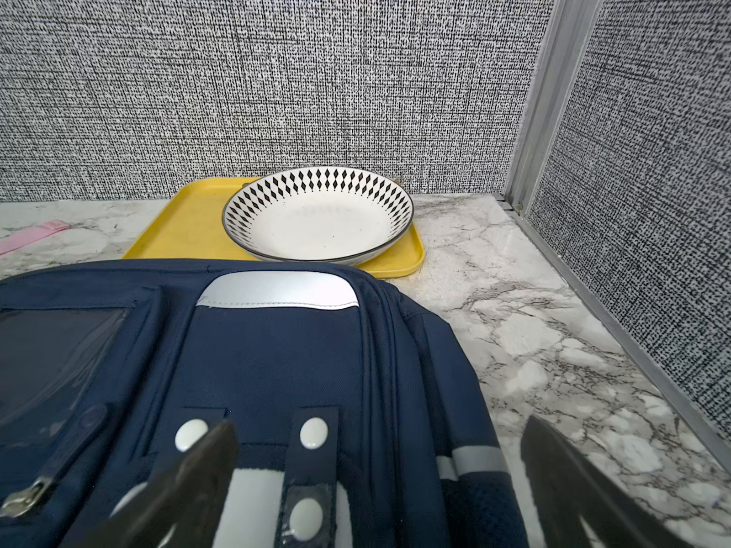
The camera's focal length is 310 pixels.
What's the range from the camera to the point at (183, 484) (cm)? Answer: 7.6 cm from the camera.
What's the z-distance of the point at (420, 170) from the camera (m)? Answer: The camera is 0.462 m from the point at (420, 170).
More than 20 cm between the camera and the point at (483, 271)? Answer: Yep.
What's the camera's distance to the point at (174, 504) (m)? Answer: Maybe 0.073 m.
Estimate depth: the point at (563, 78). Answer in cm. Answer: The depth is 38.0 cm.
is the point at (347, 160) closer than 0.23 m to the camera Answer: Nope.
